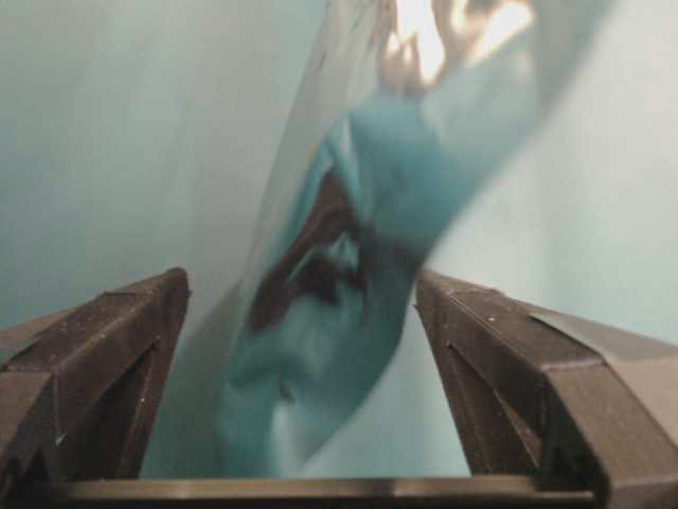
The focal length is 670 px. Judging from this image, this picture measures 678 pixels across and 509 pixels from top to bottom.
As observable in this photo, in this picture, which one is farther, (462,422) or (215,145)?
(215,145)

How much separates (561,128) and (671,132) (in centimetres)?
5.6

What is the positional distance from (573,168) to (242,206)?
0.135m

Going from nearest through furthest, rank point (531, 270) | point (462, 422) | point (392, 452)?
point (462, 422)
point (392, 452)
point (531, 270)

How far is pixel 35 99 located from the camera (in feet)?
0.767

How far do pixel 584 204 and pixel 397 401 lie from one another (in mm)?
117

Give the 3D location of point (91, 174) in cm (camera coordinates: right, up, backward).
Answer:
(-7.6, 2.4, -21.8)

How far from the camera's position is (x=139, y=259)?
20.1cm

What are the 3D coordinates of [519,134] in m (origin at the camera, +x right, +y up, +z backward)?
(0.078, 0.047, -0.274)

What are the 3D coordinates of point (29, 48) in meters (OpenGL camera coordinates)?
(-0.111, 0.075, -0.249)

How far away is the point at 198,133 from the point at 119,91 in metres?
0.034

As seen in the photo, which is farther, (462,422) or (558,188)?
(558,188)

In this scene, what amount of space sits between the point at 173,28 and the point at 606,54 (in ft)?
0.672

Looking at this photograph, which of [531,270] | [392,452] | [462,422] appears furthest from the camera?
[531,270]

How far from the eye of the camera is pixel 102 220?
0.207 m

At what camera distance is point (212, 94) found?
251 mm

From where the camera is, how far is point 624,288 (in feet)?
0.766

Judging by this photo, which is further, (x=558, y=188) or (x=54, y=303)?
(x=558, y=188)

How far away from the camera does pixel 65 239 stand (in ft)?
0.660

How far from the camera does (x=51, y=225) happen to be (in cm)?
20.3

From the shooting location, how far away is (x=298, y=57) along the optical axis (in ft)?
0.903

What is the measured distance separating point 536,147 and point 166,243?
0.153 metres

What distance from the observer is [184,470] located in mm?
168
